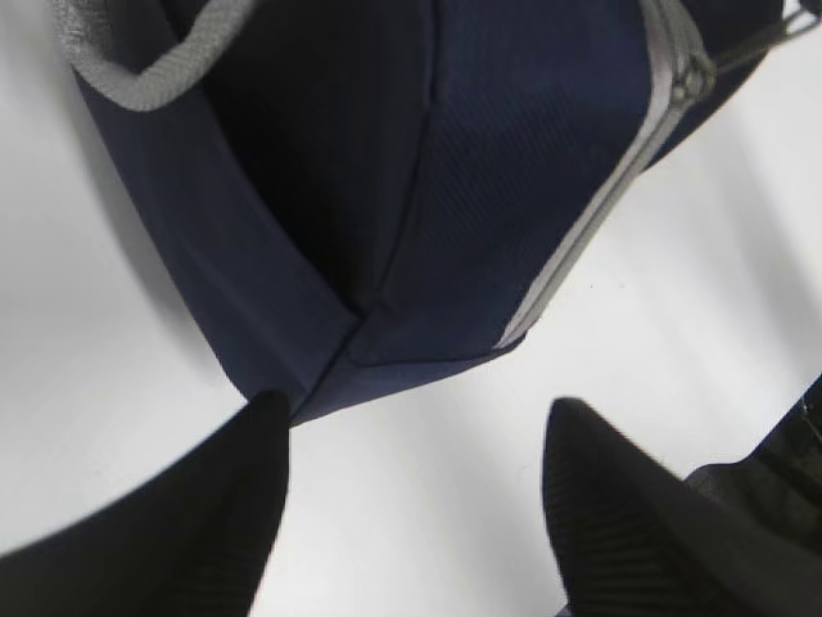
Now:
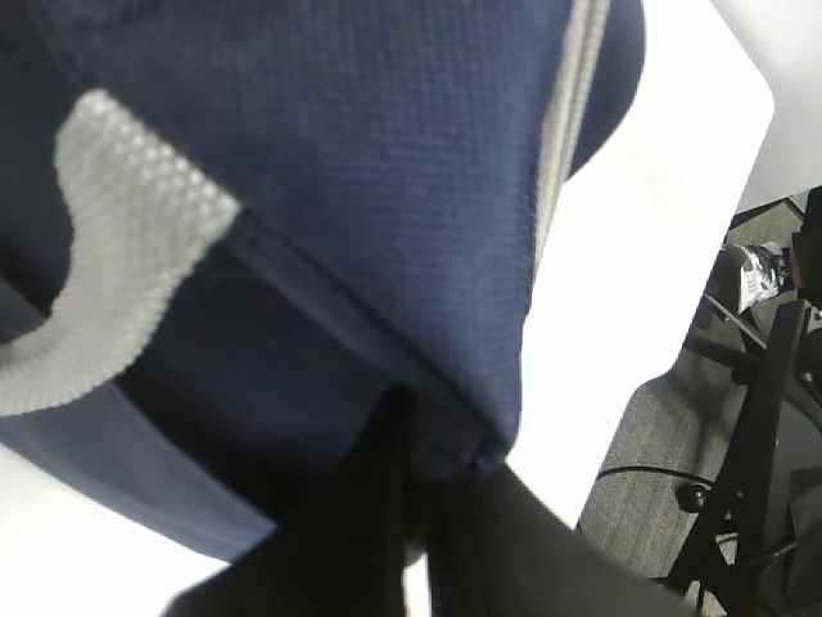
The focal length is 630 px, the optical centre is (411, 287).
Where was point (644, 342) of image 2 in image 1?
[728, 426]
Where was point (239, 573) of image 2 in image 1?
on the gripper
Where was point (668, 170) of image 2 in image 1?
[804, 273]
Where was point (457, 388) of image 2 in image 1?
moved
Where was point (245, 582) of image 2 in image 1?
on the gripper
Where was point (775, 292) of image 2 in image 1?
out of view
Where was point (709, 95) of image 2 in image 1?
out of view
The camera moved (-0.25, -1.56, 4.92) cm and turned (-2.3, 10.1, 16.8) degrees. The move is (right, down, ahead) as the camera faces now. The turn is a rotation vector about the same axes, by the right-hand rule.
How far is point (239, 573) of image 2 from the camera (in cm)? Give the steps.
In image 1: it moves with the camera, so can't triangulate
Depth by eye ≈ 6.2 cm
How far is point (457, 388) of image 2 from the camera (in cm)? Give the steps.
In image 1: it moved, so can't triangulate
Depth by eye ≈ 8.4 cm
